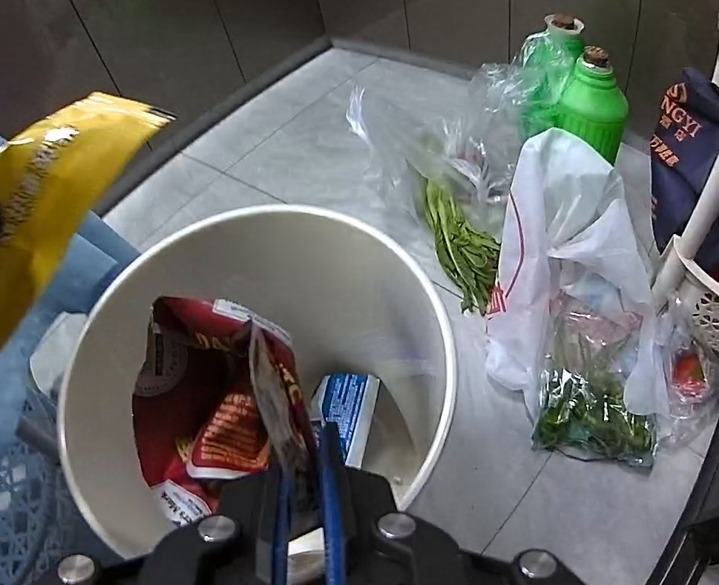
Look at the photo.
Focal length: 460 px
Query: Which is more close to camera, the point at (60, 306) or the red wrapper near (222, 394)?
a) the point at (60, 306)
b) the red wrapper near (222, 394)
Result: b
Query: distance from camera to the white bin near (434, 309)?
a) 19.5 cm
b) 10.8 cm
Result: a
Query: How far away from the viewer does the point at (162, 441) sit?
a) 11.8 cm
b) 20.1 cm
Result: a
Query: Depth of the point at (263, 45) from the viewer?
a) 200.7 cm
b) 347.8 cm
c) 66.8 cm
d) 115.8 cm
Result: d
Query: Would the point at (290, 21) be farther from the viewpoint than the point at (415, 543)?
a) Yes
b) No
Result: a
